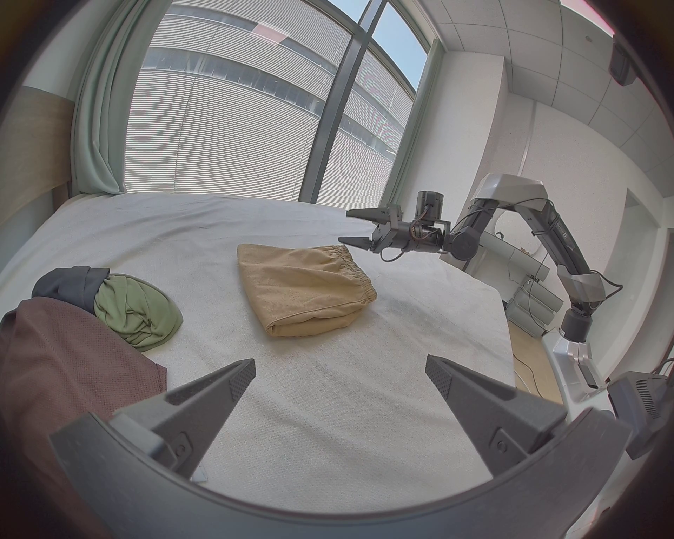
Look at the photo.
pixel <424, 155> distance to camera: 67.3 in
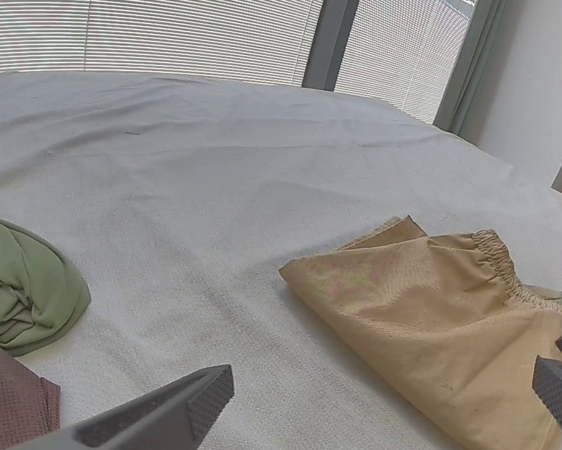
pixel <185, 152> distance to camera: 19.9 in
